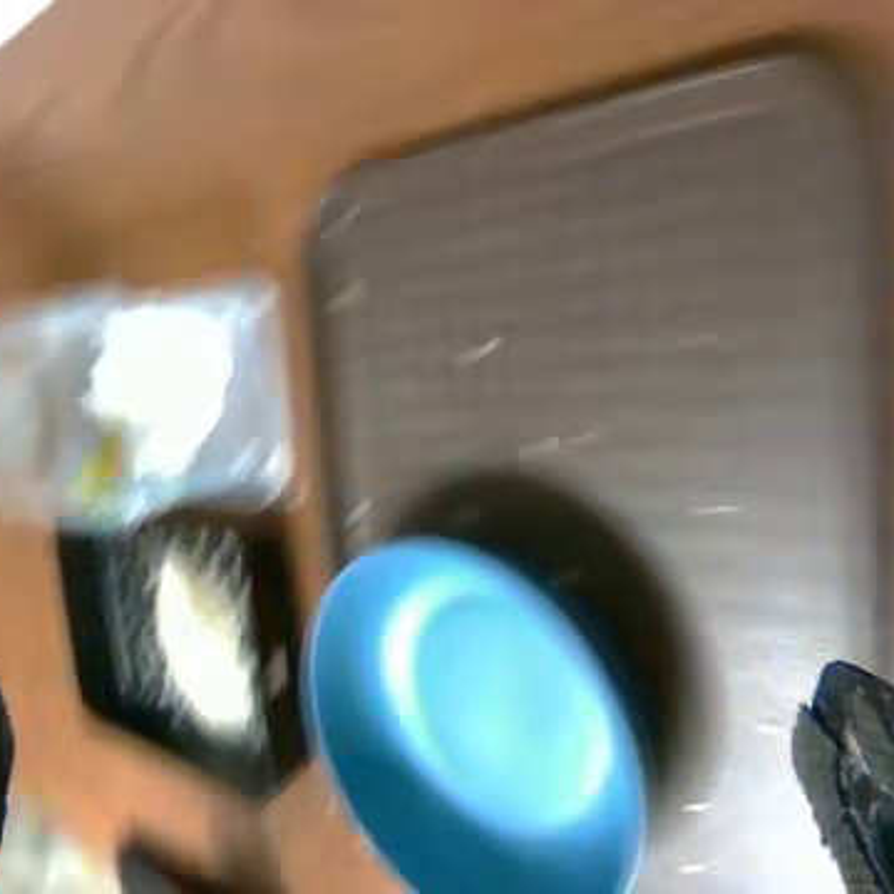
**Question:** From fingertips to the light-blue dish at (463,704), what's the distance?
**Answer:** approximately 14.6 inches

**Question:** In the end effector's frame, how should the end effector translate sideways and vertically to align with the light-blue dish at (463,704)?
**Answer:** 1.5 inches right, 9.7 inches down

